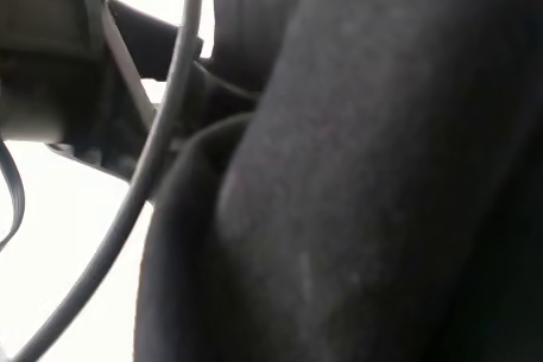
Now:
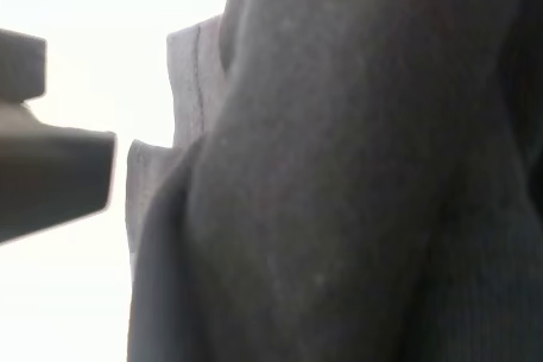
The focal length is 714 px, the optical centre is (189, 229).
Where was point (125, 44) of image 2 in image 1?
out of view
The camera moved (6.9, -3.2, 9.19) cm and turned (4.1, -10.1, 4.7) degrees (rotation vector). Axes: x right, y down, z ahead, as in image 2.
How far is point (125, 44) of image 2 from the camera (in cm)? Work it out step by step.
In image 1: out of view, so can't triangulate
Depth by eye ≈ 30.9 cm
